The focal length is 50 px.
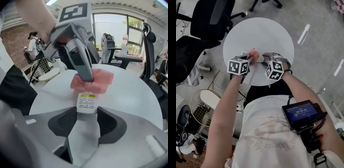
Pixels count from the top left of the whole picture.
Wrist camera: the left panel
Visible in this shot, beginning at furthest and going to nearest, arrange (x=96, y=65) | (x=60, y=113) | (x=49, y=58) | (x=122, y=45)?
1. (x=122, y=45)
2. (x=96, y=65)
3. (x=49, y=58)
4. (x=60, y=113)

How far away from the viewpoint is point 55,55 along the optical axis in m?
0.105

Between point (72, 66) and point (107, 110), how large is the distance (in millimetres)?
142

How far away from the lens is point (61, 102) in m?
0.147

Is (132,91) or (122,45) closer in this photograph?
(132,91)

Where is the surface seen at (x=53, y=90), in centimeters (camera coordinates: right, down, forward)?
(-12.8, 2.8, 18.9)

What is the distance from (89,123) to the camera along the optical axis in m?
0.096

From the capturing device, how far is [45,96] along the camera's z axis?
0.566 ft

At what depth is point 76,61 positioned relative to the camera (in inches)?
3.65

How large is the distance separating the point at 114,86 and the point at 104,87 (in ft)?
0.270

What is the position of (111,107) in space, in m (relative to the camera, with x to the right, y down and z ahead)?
(0.073, 0.062, 0.113)

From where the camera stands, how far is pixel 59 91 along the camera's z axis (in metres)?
0.181

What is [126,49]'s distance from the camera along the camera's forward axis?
4.705ft

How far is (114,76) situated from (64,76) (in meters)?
0.246

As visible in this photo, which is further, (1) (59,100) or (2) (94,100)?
(1) (59,100)

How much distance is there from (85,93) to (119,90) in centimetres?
11.8

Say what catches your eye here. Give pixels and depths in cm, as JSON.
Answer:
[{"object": "cloth", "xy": [99, 80], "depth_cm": 11.3}, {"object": "remote control", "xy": [87, 101], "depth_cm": 11.0}]

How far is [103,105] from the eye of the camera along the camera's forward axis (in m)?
0.121
